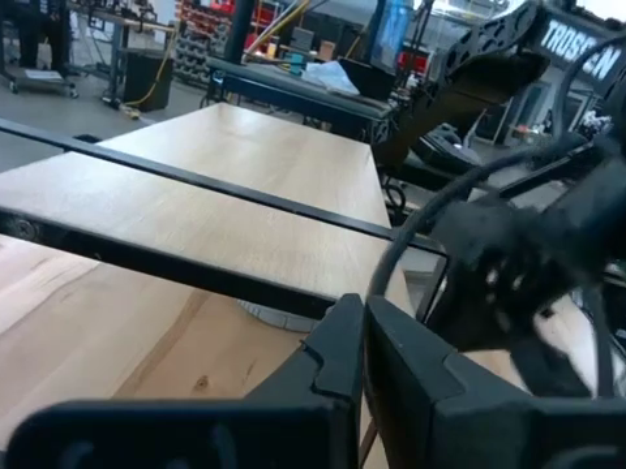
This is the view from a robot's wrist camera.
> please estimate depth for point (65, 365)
Looks like 31.6 cm.
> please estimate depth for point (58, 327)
Looks like 34.5 cm.
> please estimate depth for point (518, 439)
Looks like 3.7 cm.
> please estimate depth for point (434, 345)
Looks like 7.4 cm.
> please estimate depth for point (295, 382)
Looks like 6.2 cm.
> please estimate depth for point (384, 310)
Looks like 9.2 cm.
